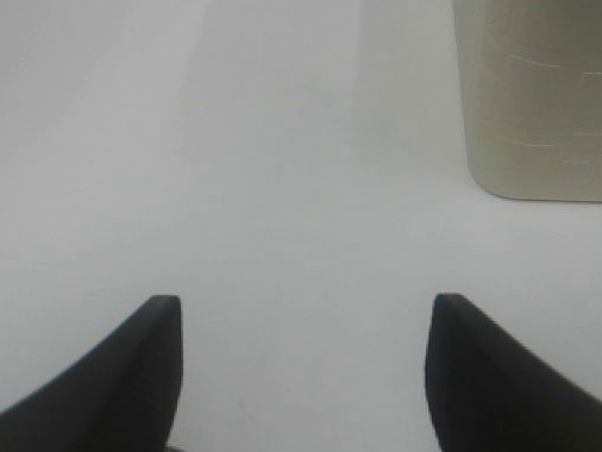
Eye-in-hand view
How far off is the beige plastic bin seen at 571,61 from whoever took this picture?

Roughly 31.5 cm.

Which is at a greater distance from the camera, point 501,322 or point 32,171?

Looks like point 32,171.

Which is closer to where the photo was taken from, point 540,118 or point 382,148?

The nearer one is point 540,118.

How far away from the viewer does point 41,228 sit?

About 45.3 cm.

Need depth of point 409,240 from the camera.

Somewhere near 42.2 cm.

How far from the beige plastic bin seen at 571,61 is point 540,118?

approx 4.7 cm

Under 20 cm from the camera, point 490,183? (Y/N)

N.

